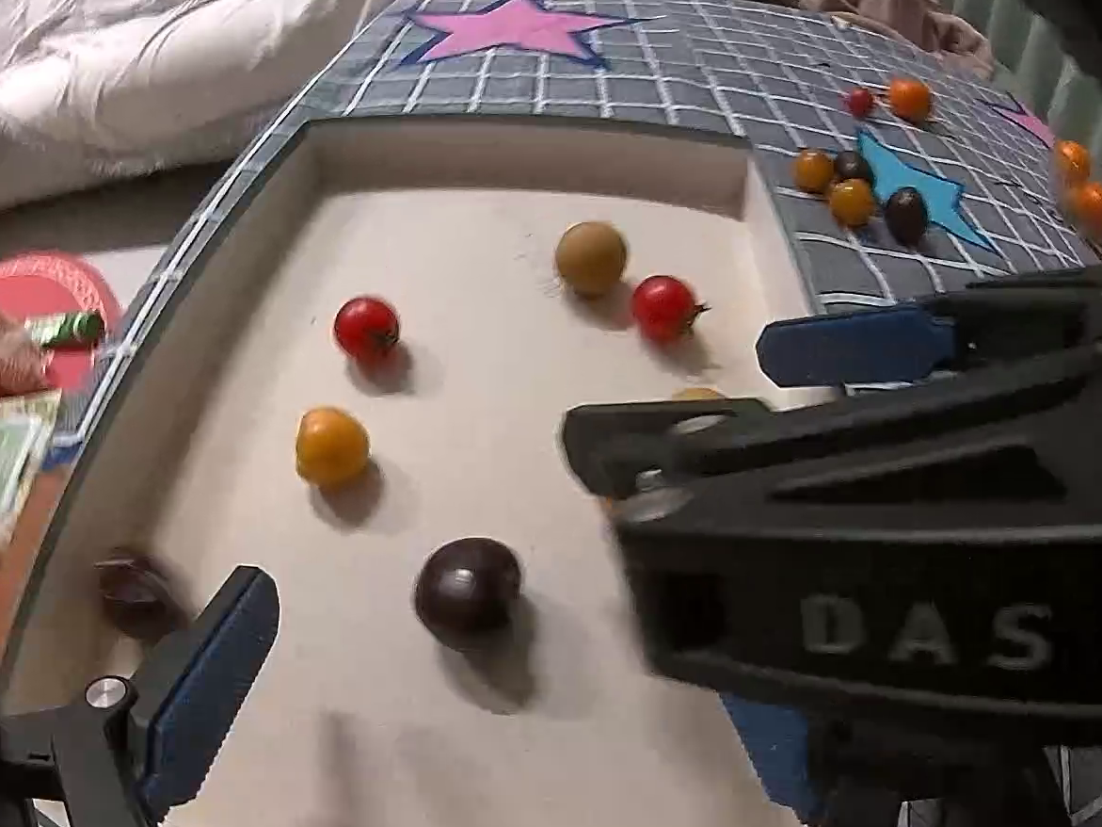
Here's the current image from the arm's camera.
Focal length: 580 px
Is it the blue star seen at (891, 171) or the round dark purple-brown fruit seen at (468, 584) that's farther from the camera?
blue star
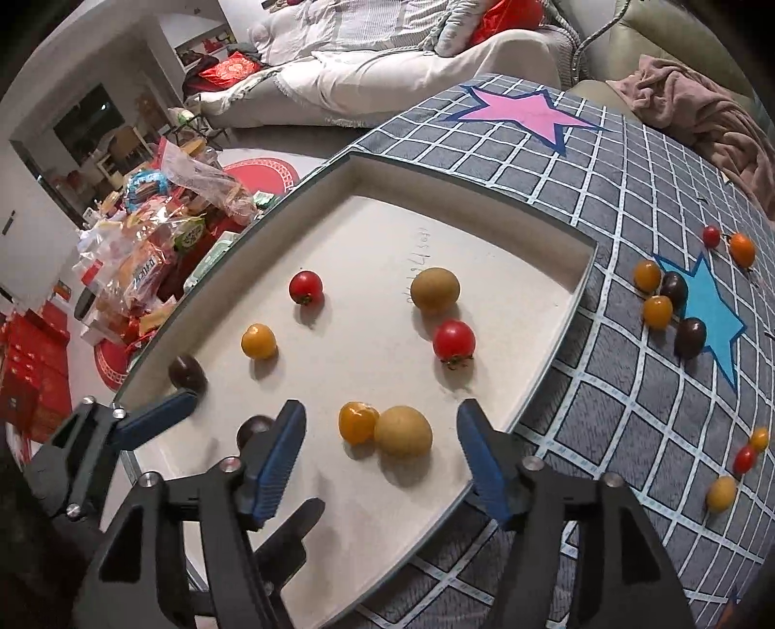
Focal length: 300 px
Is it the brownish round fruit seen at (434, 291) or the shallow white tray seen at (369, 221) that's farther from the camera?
shallow white tray
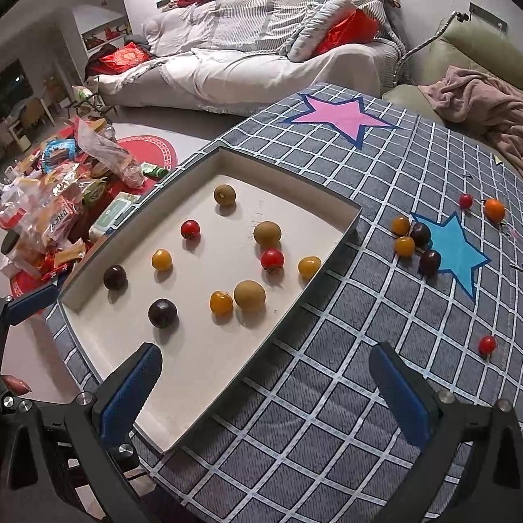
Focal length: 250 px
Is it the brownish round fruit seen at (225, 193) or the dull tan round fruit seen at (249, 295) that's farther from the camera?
brownish round fruit
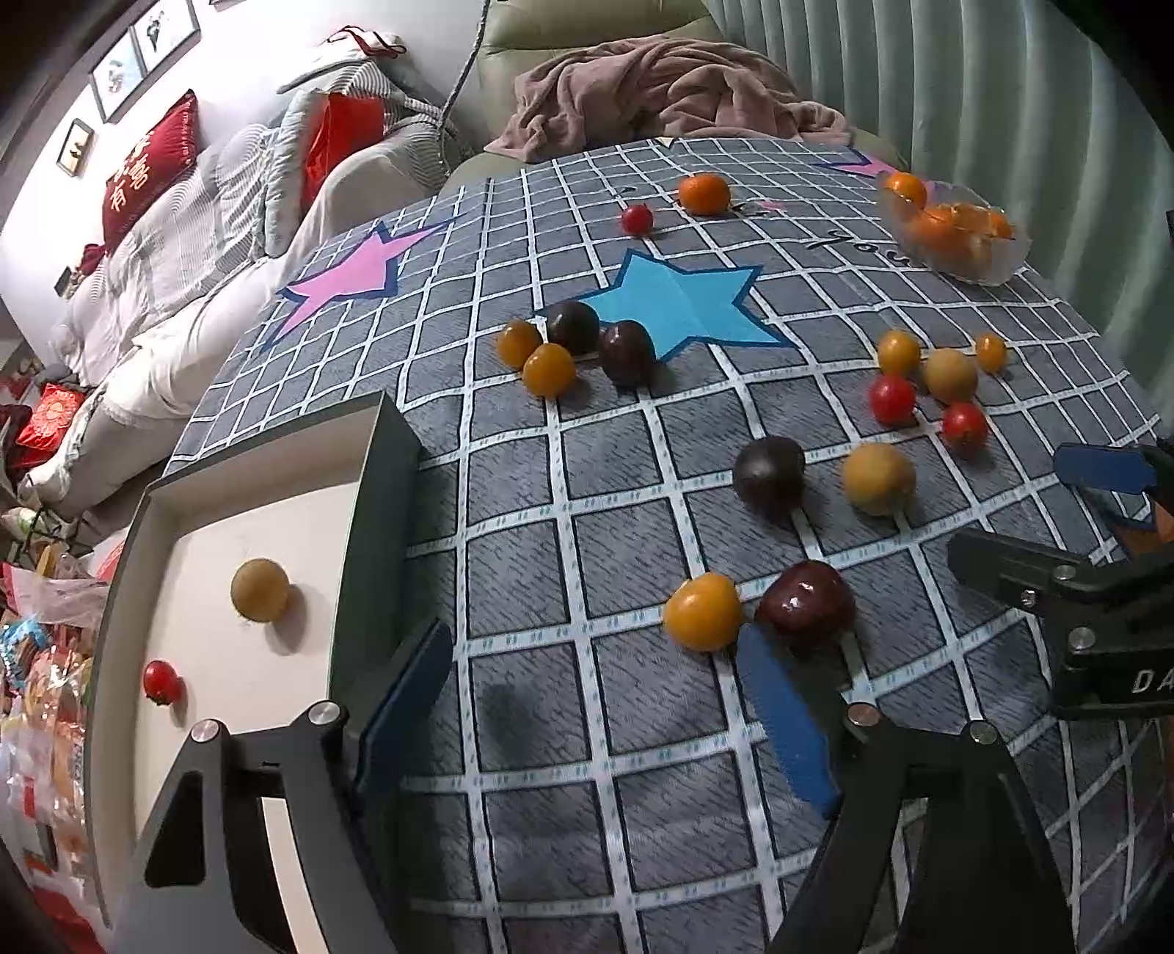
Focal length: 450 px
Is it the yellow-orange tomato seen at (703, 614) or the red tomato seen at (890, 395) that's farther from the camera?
red tomato
